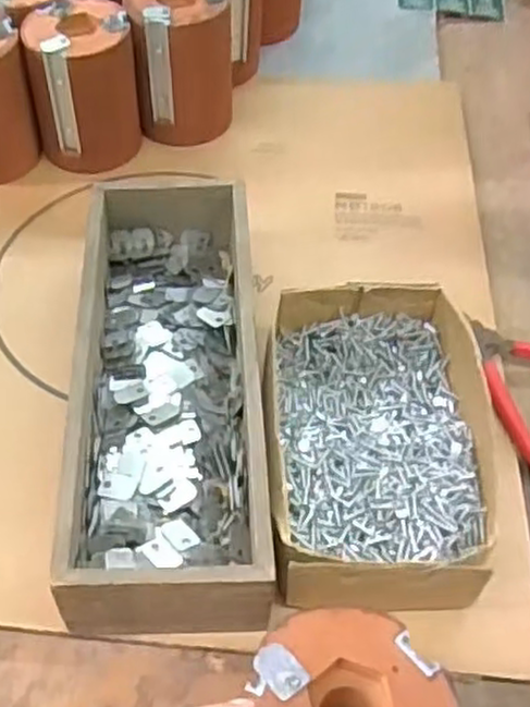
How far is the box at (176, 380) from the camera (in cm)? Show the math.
Opposite edges: (164, 181), (162, 633)
Physical size ≈ 26.2 cm
Size in pixels = √((164 - 162)² + (633 - 181)²) = 452 px
Focal length ≈ 780 px
Depth = focal length · physical size / size in pixels = 780 · 26.2 / 452 = 45.2 cm
